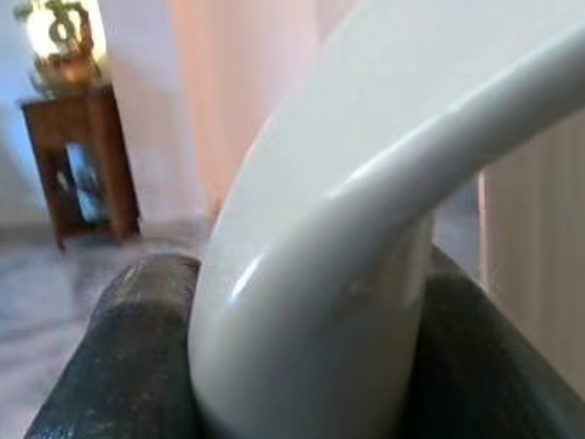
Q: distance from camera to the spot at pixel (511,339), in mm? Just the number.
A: 69
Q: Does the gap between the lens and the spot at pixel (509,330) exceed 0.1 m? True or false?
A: false
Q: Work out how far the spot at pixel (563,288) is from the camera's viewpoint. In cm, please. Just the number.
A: 98.9
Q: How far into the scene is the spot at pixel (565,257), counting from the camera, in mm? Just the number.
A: 975
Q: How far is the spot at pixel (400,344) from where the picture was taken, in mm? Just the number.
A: 60
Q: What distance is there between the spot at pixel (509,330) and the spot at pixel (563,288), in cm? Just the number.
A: 98.0
